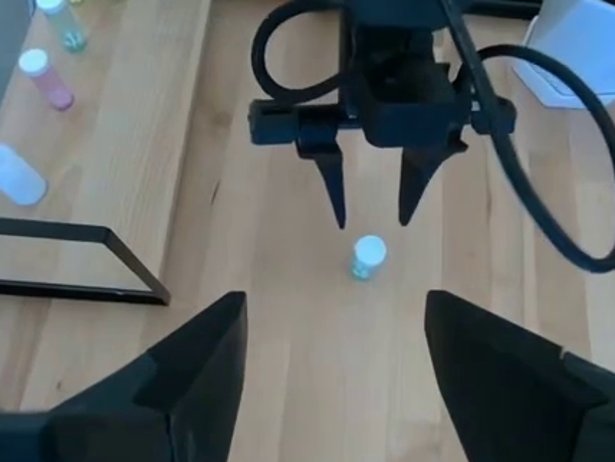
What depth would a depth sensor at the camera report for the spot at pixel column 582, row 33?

0.457 meters

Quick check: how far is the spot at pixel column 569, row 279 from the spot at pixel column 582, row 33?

0.243 meters

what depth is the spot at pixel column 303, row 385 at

0.426 meters

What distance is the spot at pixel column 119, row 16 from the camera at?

0.513 meters

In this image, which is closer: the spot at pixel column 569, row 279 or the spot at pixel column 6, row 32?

The spot at pixel column 569, row 279

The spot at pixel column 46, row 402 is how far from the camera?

0.409 meters

